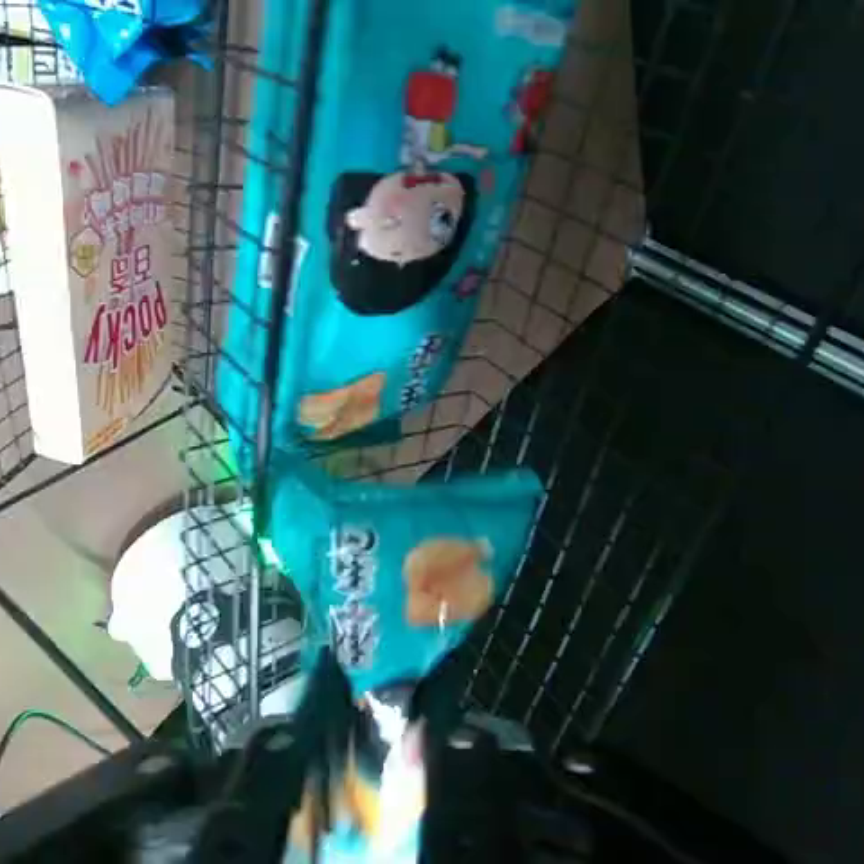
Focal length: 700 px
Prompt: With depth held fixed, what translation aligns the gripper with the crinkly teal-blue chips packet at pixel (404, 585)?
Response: 0.1 inches to the right, 1.1 inches up.

